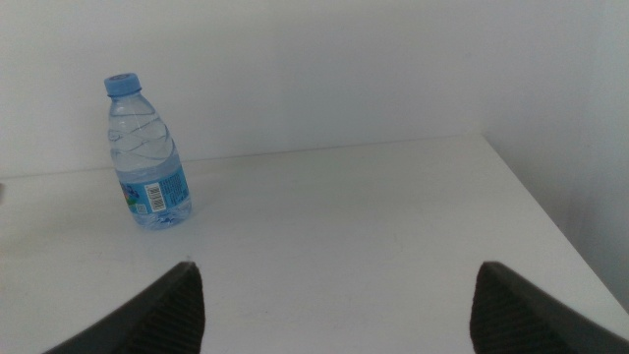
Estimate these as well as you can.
From this vantage point, how far off is the point at (451, 256)? -> The point at (451, 256) sits about 41.0 cm away.
delta depth the point at (181, 118) vs the point at (562, 326)? -> Just about 55.6 cm.
Am I right that the point at (315, 268) is closer to the camera than the point at (61, 88), or not? -> Yes
What's the distance from my viewpoint to the point at (383, 21)? -> I'd say 57.1 cm.
I'm wondering how far the point at (16, 68) is from the point at (383, 21). -> About 49.9 cm, straight-line.
Give me the depth of the point at (16, 68). -> Roughly 60.7 cm.
